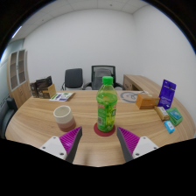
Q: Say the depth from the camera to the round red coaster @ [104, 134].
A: 0.267 metres
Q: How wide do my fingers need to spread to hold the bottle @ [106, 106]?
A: 0.053 metres
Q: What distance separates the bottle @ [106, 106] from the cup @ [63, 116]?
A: 0.153 metres
